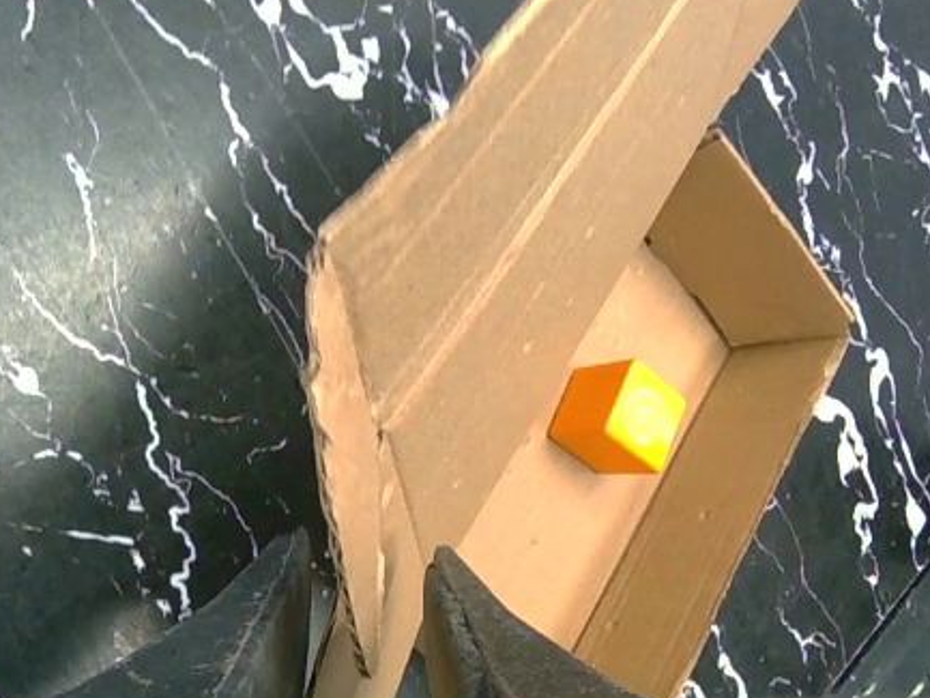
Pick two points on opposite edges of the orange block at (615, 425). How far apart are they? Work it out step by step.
True size ≈ 4.2 cm
Edges: (597, 472), (641, 362)
Apparent size = sqrt((641 - 597)^2 + (472 - 362)^2) = 118 px
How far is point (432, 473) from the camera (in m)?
0.163
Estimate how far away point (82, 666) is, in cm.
21.9
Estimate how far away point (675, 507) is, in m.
0.304
